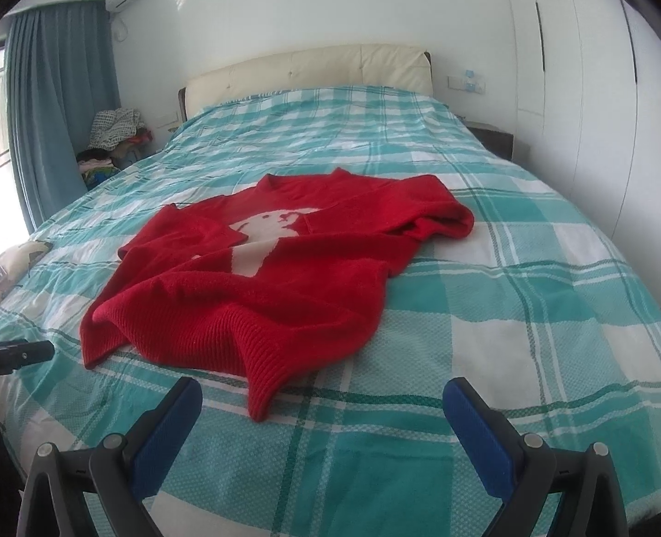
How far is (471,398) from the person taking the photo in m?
0.084

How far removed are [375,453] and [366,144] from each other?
0.727 m

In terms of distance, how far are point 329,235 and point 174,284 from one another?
0.528 ft

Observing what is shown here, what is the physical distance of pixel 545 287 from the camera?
219 mm

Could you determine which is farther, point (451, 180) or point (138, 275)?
point (451, 180)

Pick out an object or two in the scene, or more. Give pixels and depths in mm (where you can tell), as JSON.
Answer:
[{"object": "cream headboard", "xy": [308, 68], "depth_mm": 1377}, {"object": "sweater", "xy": [271, 276]}]

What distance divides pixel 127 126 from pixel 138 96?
0.335 meters

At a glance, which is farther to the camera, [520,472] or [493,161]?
[493,161]

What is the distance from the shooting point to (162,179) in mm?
756

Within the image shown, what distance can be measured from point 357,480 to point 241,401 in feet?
0.293

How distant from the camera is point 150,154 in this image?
196.7 cm

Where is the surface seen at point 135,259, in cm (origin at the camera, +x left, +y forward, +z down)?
(24.2, 29.5, -1.8)

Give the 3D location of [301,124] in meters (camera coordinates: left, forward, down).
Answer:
(0.129, 1.219, -0.686)

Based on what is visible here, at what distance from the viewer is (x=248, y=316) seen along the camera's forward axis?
0.598ft

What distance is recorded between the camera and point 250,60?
4.657 feet

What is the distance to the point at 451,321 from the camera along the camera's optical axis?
20.5 centimetres

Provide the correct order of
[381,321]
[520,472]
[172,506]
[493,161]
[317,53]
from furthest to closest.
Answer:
[317,53]
[493,161]
[381,321]
[172,506]
[520,472]

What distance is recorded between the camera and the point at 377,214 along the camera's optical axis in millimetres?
344
